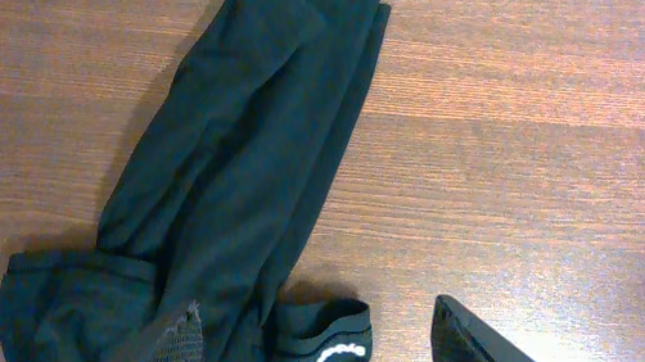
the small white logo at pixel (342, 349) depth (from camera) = 32.3 centimetres
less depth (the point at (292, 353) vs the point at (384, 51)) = the point at (292, 353)
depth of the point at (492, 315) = 34.5 centimetres
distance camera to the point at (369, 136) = 35.5 centimetres
